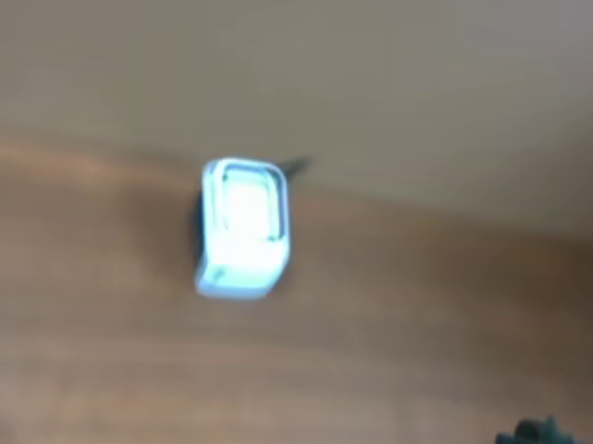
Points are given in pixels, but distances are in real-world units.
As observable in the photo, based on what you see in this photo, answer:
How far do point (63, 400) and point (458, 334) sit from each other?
1.628ft

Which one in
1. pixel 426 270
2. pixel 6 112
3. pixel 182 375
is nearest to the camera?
pixel 182 375

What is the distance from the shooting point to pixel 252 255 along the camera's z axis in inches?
24.58

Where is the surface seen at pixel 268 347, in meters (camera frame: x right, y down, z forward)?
(-0.031, 0.134, 0.634)

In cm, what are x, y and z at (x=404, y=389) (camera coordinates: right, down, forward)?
(11.9, 18.9, 68.8)

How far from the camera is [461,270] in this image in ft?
2.835

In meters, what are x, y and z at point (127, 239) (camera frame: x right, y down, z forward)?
(-0.184, 0.019, 0.630)

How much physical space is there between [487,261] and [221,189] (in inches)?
17.98

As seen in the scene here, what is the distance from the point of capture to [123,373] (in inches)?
21.23

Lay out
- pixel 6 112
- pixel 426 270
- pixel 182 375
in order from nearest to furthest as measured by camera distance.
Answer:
pixel 182 375
pixel 6 112
pixel 426 270

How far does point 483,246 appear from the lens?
0.921 metres

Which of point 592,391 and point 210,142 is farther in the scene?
point 592,391

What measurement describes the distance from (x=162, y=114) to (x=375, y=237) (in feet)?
1.078

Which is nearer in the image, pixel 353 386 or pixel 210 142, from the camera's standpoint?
pixel 353 386

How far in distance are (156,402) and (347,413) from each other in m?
0.208

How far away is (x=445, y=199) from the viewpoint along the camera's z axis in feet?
2.991

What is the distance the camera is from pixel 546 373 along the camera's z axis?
818mm

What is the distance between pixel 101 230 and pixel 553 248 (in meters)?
0.720

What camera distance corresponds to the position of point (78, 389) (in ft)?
1.671

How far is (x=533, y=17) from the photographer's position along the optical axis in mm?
663

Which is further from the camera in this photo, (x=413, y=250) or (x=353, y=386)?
(x=413, y=250)

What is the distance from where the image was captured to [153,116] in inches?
26.52

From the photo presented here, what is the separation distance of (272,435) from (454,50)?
1.473ft
